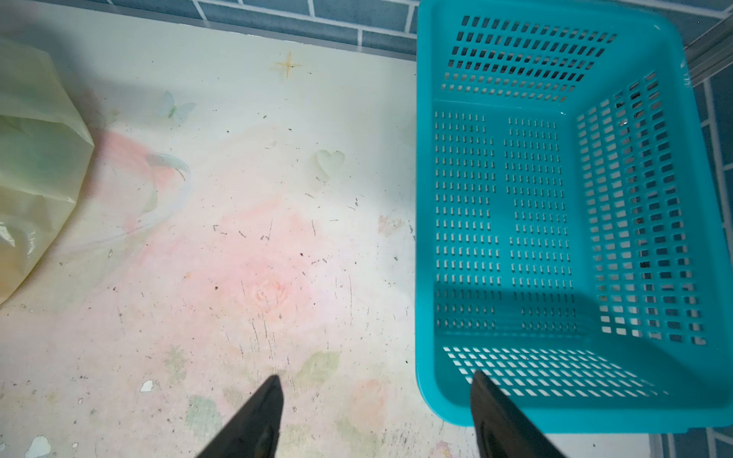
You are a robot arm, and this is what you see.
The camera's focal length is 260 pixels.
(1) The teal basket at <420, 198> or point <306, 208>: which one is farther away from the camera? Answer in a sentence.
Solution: In terms of distance to the camera, between the teal basket at <420, 198> and point <306, 208> the larger belongs to point <306, 208>.
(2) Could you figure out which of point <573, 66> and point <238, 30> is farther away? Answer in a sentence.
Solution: Of point <573, 66> and point <238, 30>, the more distant from the viewpoint is point <238, 30>.
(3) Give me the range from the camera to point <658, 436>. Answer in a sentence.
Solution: In this image, the depth of point <658, 436> is roughly 0.287 m.
